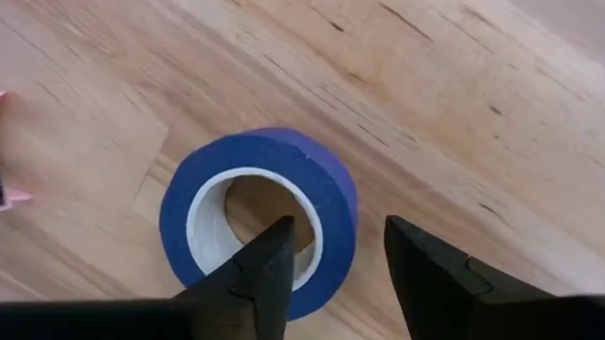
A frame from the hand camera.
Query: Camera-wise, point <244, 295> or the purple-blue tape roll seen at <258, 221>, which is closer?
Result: point <244, 295>
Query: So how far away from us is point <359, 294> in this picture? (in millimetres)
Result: 121
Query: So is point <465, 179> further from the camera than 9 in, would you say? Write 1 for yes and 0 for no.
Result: 0
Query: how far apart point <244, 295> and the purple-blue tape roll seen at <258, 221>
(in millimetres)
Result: 64
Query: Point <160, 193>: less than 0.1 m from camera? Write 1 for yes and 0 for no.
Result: 0
